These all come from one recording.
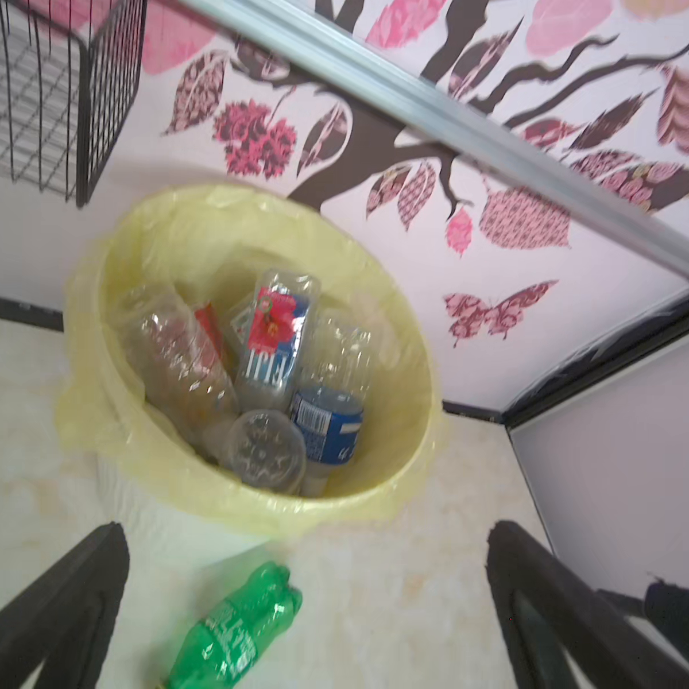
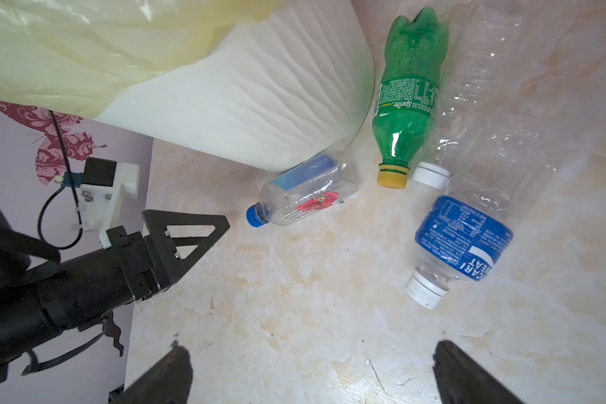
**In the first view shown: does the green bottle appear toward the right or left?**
left

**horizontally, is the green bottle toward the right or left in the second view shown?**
right

